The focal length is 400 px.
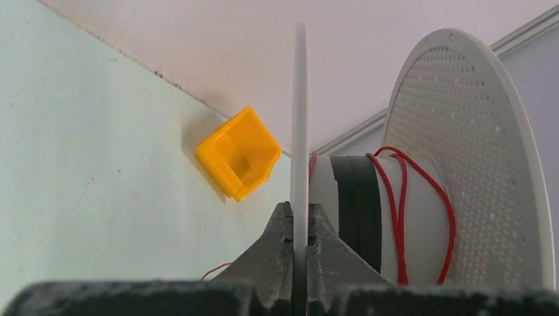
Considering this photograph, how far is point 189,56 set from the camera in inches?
30.45

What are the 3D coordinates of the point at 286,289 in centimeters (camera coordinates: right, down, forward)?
(0.1, 2.4, 7.4)

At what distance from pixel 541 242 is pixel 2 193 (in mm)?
469

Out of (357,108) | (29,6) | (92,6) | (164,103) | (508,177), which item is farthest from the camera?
(357,108)

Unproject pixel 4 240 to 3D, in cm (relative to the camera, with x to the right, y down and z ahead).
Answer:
(-26.1, 7.9, 39.7)

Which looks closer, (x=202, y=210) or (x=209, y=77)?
(x=202, y=210)

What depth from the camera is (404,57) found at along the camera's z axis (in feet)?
2.96

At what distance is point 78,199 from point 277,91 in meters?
0.52

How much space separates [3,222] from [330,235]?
409mm

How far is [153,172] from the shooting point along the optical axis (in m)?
0.62

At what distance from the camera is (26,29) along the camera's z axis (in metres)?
0.56

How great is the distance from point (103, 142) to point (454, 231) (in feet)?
1.71

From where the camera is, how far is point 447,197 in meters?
0.15

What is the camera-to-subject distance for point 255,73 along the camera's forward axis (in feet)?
2.77

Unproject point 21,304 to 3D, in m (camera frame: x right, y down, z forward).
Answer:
(-0.022, 0.012, 0.035)

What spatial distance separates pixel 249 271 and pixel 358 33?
0.80 meters

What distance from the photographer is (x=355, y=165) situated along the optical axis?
0.17 metres

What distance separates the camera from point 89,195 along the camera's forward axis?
0.50 m

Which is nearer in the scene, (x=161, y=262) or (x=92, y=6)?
(x=161, y=262)

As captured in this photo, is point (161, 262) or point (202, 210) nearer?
point (161, 262)

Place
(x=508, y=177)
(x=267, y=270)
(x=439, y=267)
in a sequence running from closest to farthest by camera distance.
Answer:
(x=267, y=270)
(x=508, y=177)
(x=439, y=267)

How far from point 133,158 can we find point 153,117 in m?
0.12

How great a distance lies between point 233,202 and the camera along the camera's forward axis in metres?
0.75
